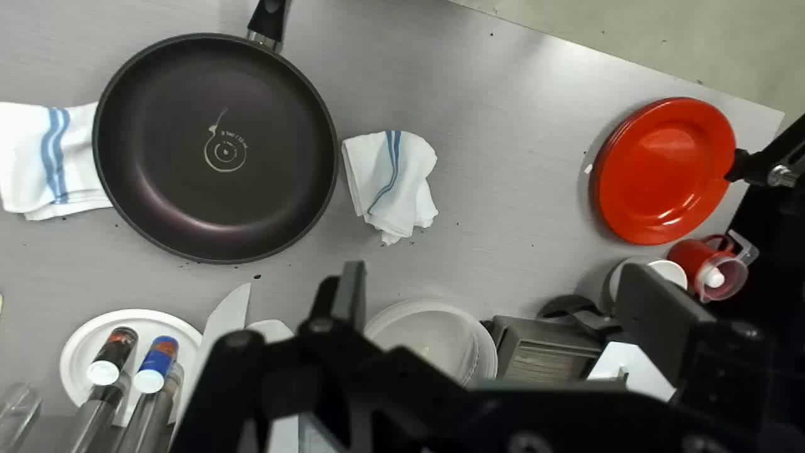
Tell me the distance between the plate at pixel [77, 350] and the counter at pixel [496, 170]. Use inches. 28.3 in.
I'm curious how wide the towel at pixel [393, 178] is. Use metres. 0.118 m.
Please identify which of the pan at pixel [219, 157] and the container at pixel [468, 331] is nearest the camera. The pan.
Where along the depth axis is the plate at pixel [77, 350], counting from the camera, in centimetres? 71.8 cm.
